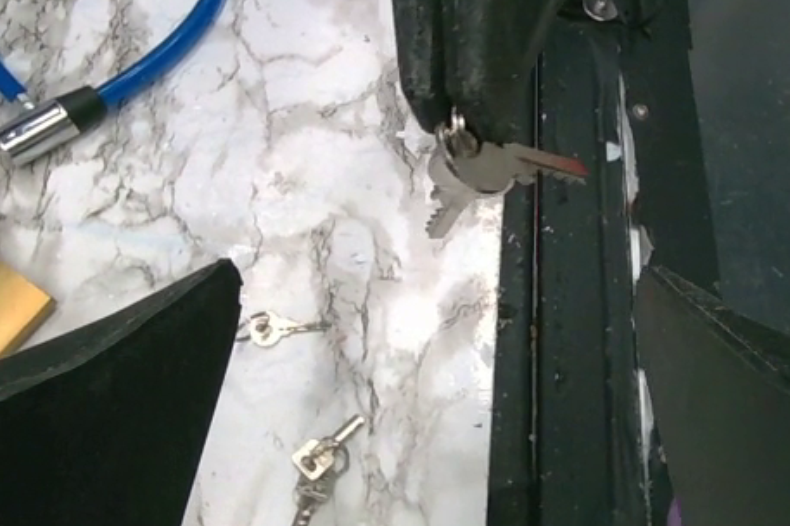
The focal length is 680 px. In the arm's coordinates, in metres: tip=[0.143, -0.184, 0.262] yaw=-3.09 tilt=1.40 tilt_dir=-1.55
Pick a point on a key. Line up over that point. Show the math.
Key: pixel (315, 461)
Where the gripper would land: (435, 285)
Error right in the picture ≈ -0.033 m
Error up in the picture ≈ 0.000 m
Picture right, in the arm's axes = (cos(yaw), sin(yaw)) = (cos(-3.09), sin(-3.09)) = (-0.999, -0.052)
Picture up, in the arm's axes = (-sin(yaw), cos(yaw)) = (0.052, -0.999)
Move = error right × picture right + error up × picture up = -0.033 × (-0.999, -0.052) + 0.000 × (0.052, -0.999) = (0.033, 0.002) m
Target = tip + move = (0.143, -0.184) + (0.033, 0.002) = (0.176, -0.182) m
Distance to move = √(0.033² + 0.002²) = 0.033 m
Lined up before moving (within 0.02 m)? 0.033 ≥ 0.02, so no
